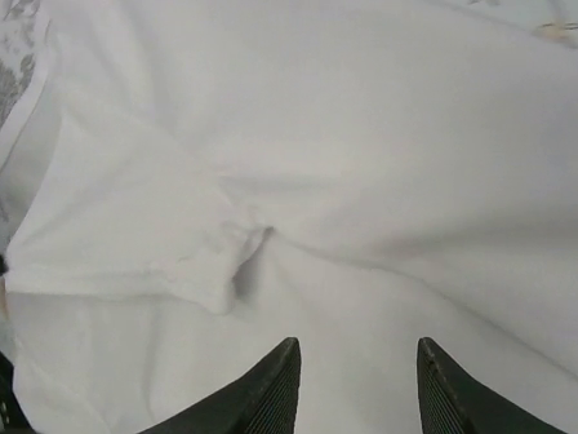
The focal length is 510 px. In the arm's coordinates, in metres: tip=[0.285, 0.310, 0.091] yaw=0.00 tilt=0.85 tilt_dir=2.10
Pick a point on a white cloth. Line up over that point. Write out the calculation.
White cloth: at (466, 182)
Where the gripper would land: (449, 305)
Error right in the image: about 0.006 m
Error up in the image: about 0.050 m
Image right, in the arm's axes = (cos(yaw), sin(yaw)) = (cos(0.00), sin(0.00)) = (1.000, 0.000)
Image up, in the arm's axes = (-sin(yaw), cos(yaw)) = (0.000, 1.000)
Move = error right * image right + error up * image up = 0.006 * (1.000, 0.000) + 0.050 * (0.000, 1.000) = (0.006, 0.050) m
Target = tip + move = (0.285, 0.310) + (0.006, 0.050) = (0.291, 0.360) m
Length of the move = sqrt(0.006^2 + 0.050^2) = 0.050 m
Lined up already (within 0.02 m)? 0.050 >= 0.02, so no
